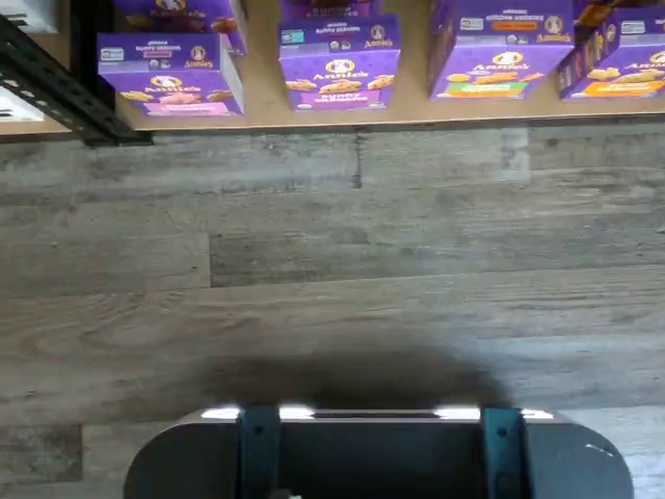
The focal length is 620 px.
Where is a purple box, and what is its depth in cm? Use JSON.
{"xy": [171, 75], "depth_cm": 72.2}
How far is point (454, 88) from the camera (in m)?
0.859
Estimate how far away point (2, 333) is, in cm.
96.0
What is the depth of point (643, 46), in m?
0.721
